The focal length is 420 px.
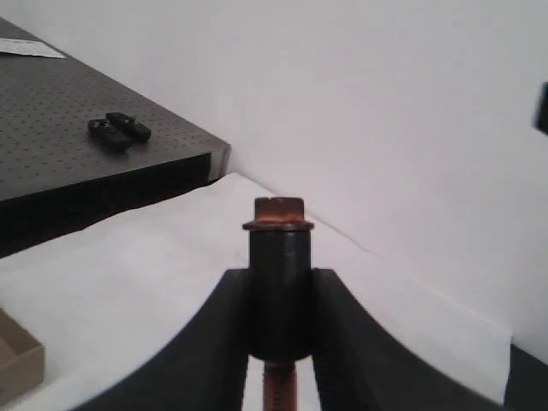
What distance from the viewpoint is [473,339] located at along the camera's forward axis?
0.640 m

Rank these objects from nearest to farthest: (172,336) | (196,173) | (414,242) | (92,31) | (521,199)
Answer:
(172,336) → (521,199) → (414,242) → (196,173) → (92,31)

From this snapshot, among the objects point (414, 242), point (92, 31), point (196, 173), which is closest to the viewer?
point (414, 242)

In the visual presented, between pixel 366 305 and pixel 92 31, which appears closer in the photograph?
pixel 366 305

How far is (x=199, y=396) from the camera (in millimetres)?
62

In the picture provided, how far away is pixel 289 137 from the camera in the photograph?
0.788m

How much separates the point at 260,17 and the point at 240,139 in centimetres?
23.5

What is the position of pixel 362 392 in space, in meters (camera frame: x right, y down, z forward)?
(0.013, 0.030, 0.063)

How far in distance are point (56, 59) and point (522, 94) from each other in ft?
3.332

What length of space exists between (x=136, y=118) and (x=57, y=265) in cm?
40.2

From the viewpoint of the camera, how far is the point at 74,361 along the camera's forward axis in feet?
1.448

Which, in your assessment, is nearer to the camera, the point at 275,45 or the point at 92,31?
the point at 275,45

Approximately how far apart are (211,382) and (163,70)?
3.050 feet

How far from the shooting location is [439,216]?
26.45 inches

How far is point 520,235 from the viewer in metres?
0.616

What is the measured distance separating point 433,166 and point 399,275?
0.204m

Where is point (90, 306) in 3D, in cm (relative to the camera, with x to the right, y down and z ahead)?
(-22.1, 14.3, 51.1)

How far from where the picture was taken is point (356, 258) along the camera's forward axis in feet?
2.443

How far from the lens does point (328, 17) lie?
2.233 ft

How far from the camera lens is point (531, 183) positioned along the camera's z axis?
1.927 feet

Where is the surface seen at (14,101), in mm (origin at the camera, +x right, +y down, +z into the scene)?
(-478, -157, 783)

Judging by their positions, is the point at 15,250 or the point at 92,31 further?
the point at 92,31

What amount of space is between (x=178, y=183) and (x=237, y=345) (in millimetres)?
730
